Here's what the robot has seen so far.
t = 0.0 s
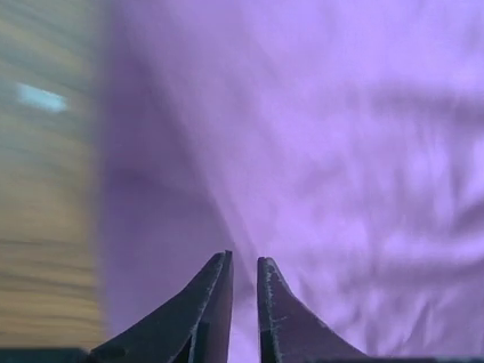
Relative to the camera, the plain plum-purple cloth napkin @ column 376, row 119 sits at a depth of 7.7 inches.
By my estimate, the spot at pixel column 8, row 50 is 6.4 inches from the camera.
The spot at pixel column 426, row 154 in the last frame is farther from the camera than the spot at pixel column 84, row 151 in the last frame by 1.1 inches.
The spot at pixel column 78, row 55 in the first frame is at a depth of 6.6 inches.
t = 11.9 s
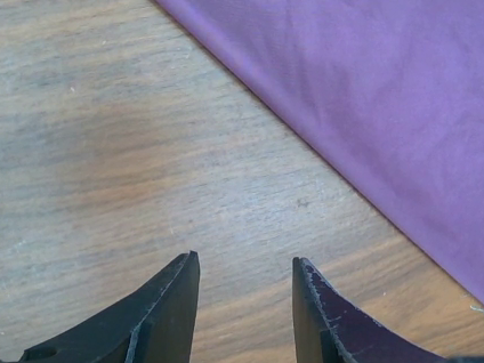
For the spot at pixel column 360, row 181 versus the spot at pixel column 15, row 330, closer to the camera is the spot at pixel column 15, row 330.
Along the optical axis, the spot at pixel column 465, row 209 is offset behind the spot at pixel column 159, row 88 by 2.7 inches.
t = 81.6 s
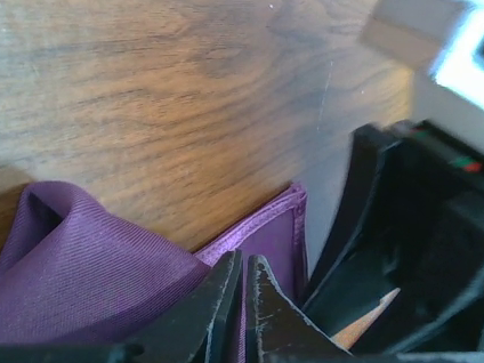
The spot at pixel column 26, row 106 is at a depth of 4.2 inches.
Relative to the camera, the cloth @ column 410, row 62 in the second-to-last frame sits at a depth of 10.9 inches.
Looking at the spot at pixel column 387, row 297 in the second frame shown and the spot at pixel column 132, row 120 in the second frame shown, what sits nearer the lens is the spot at pixel column 132, row 120 in the second frame shown.
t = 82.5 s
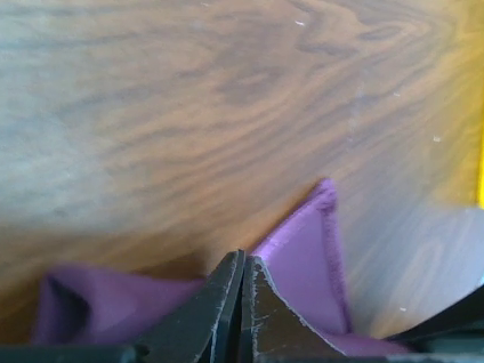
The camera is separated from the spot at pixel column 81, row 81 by 4.4 inches.
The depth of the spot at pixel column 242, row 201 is 6.6 inches.
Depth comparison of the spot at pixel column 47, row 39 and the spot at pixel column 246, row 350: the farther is the spot at pixel column 47, row 39.
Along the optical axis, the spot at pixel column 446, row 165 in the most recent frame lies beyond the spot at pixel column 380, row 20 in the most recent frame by 5.8 inches.
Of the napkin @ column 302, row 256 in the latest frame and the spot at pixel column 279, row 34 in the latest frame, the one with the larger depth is the napkin @ column 302, row 256 in the latest frame.
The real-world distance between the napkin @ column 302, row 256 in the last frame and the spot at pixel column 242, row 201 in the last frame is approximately 2.1 inches.
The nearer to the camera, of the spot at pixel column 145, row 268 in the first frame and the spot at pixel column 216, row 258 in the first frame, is the spot at pixel column 216, row 258 in the first frame.
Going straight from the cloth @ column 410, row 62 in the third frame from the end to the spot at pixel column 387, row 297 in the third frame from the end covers 6.3 inches.
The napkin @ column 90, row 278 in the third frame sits 3.7 inches from the camera.
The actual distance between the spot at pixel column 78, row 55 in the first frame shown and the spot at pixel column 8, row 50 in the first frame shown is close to 0.9 inches.
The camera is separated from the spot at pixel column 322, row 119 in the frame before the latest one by 9.4 inches.
